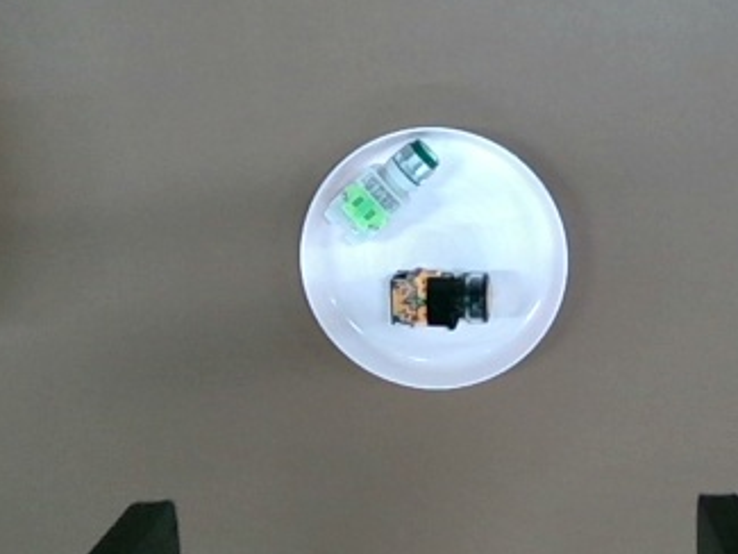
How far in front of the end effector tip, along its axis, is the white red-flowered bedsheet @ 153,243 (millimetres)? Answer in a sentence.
I can't find the white red-flowered bedsheet in this picture.
Point to a switch.
439,298
